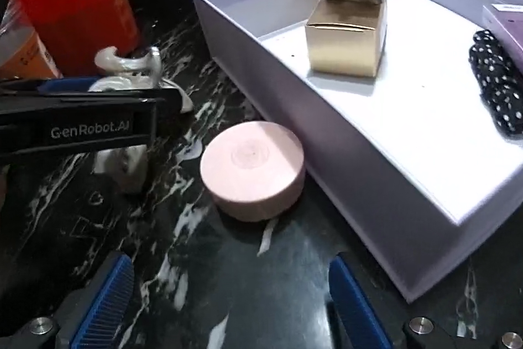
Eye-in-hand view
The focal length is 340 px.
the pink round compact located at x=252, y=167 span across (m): 0.048
